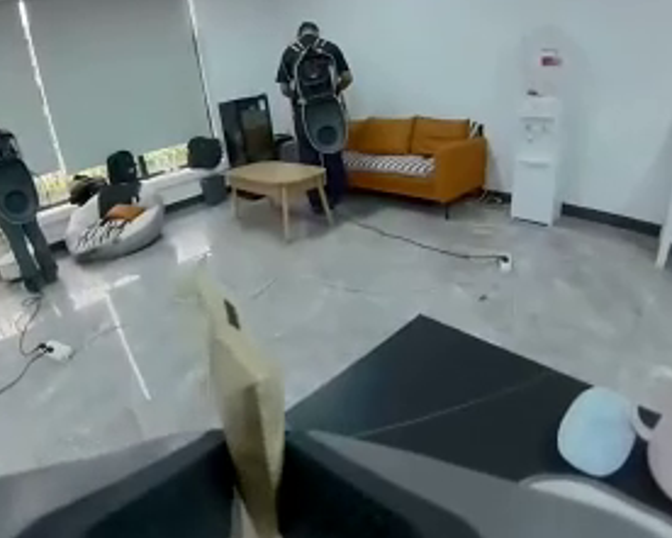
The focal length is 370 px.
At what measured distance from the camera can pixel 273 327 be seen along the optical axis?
1727mm

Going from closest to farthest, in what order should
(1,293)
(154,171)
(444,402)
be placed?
(444,402), (1,293), (154,171)

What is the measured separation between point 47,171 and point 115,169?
28.33 inches

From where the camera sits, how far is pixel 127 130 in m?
3.34

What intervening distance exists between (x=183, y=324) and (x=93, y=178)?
8.344ft

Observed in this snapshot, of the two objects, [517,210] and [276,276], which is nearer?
[276,276]

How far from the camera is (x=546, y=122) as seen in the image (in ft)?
7.29

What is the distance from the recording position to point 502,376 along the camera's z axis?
35.4 cm

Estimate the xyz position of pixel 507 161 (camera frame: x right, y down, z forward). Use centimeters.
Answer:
(138.3, -83.2, 282.6)

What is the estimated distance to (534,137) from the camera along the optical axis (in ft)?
7.58

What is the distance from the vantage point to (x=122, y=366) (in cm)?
149.7

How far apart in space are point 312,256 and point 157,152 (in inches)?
99.97

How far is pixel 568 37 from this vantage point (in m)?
2.12

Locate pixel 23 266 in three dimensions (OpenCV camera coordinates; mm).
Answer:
(-2286, -5, 2097)

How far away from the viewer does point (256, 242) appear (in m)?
2.65

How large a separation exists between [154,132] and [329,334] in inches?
128.33

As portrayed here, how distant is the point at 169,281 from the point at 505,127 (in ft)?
8.98

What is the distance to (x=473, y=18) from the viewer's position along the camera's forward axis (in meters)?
2.50

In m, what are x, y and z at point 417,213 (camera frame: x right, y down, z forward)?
(0.639, -0.431, 2.872)

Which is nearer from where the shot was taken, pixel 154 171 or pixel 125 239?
pixel 125 239

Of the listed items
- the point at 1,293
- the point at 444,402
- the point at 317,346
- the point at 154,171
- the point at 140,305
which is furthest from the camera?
the point at 154,171

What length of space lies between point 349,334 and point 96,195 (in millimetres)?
2929
